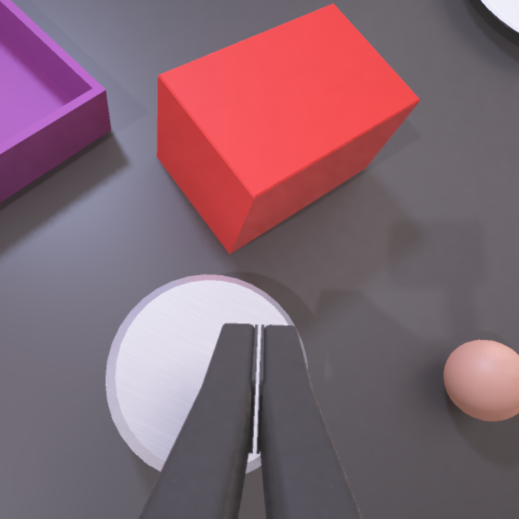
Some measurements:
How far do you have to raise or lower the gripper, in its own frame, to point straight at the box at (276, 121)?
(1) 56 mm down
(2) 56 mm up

(2) 56 mm up

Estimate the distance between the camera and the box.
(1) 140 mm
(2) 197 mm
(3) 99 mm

(2) 197 mm

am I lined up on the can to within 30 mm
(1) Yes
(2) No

(2) No

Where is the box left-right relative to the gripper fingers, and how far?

6 mm right

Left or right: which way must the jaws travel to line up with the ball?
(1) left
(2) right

(2) right

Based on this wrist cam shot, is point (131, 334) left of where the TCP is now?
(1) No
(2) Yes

(2) Yes

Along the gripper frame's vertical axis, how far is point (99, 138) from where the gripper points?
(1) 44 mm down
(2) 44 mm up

(2) 44 mm up

